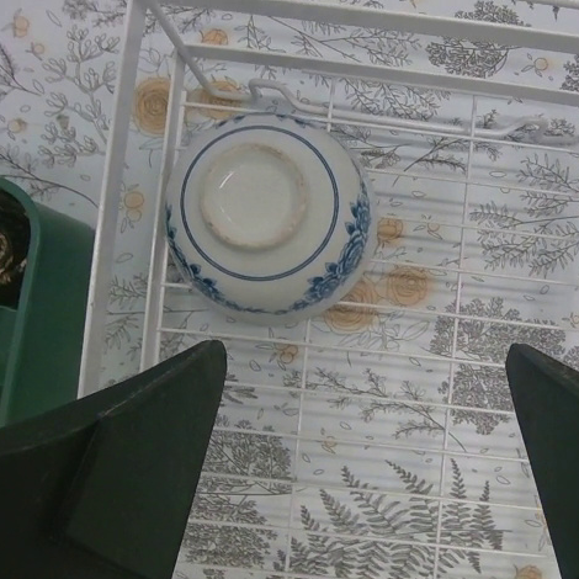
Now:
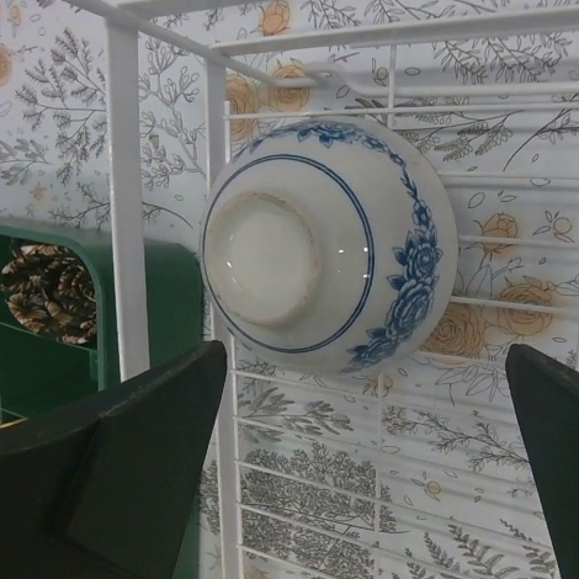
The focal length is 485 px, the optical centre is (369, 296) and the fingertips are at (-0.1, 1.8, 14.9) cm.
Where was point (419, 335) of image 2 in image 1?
[350, 282]
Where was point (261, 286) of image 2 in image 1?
[251, 216]
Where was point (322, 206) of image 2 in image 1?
[308, 163]
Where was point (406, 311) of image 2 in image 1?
[351, 255]
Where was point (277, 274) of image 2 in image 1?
[268, 207]
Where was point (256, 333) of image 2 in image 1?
[232, 260]
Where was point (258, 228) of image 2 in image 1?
[253, 172]
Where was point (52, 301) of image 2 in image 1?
out of view
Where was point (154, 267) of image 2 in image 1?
[56, 236]
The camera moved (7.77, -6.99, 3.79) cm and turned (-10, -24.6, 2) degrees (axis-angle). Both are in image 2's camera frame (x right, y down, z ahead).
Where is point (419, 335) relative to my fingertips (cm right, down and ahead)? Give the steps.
Same point in image 1: (350, 282)
Lens distortion: small
Corrected for the turn = (350, 282) rotated by (10, 24.6, -2) degrees = (569, 187)
Shift in x = 569 − 419 = 150 px
Pixels from centre = 569 − 369 = 200 px
Depth = (focal length × move right − pixels from centre × move ahead) / shift = (485 × 7.77 − 200 × 3.79) / 150 = (3768.45 − 758) / 150 = 3010.45 / 150 = 20.1 cm
Right of the camera = (x − centre x) × depth / focal length = (419 − 369) × 20.1 / 485 = 2.1 cm
Down from the camera = (y − centre y) × depth / focal length = (335 − 296) × 20.1 / 485 = 1.6 cm
From the fingertips = (right, down, depth) − fingertips = (2.1, 1.6, 20.1) − (-0.1, 1.8, 14.9) = (2.2, -0.2, 5.2) cm
Would the fingertips close on that exact spot? no
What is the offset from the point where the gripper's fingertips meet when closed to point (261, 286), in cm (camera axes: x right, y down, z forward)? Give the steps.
Same point in image 1: (251, 216)
Lens distortion: small
Corrected for the turn = (251, 216) rotated by (10, 24.6, -2) degrees = (458, 126)
Shift in x = 458 − 261 = 197 px
Pixels from centre = 458 − 369 = 89 px
Depth = (focal length × move right − pixels from centre × move ahead) / shift = (485 × 7.77 − 89 × 3.79) / 197 = (3768.45 − 337.31) / 197 = 3431.14 / 197 = 17.4 cm
Right of the camera = (x − centre x) × depth / focal length = (261 − 369) × 17.4 / 485 = -3.9 cm
Down from the camera = (y − centre y) × depth / focal length = (286 − 296) × 17.4 / 485 = -0.4 cm
From the fingertips = (right, down, depth) − fingertips = (-3.9, -0.4, 17.4) − (-0.1, 1.8, 14.9) = (-3.8, -2.2, 2.5) cm
Would the fingertips close on that exact spot? no
